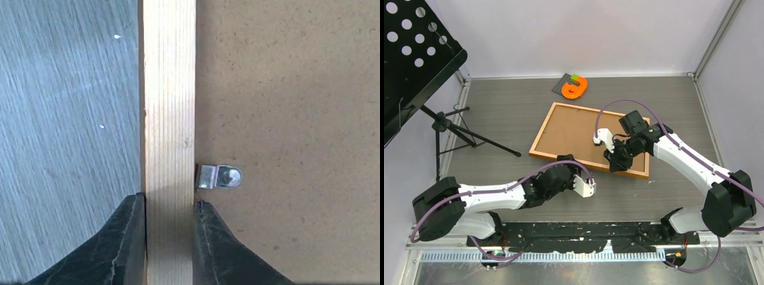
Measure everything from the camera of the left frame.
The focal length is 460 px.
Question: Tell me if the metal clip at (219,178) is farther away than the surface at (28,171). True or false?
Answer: False.

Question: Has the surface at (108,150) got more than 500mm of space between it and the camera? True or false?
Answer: False.

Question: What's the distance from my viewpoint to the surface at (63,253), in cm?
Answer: 27.8cm.

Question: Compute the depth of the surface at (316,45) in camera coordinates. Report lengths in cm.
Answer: 15.0cm.

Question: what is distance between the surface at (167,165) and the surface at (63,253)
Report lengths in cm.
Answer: 16.8cm.

